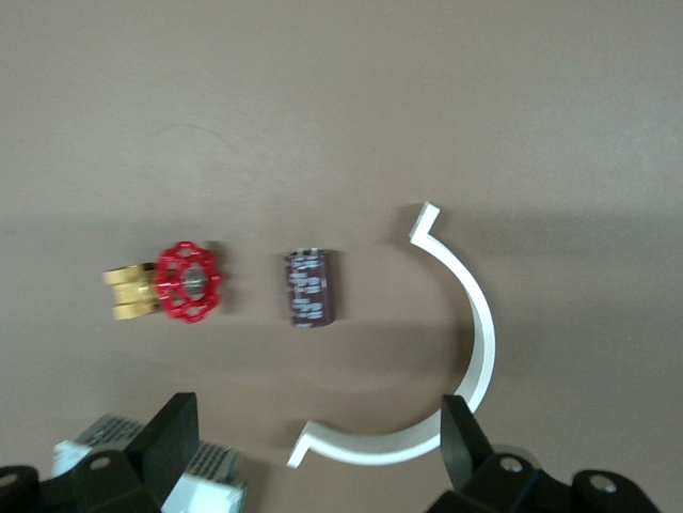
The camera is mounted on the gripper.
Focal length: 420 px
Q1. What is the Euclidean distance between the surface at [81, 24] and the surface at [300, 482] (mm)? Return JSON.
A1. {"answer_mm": 355}

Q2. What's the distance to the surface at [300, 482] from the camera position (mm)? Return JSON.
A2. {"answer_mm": 312}

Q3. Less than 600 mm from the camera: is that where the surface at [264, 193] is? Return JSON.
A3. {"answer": true}

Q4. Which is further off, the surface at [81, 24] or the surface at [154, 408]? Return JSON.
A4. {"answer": "surface at [154, 408]"}

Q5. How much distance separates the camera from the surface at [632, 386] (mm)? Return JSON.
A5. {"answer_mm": 281}

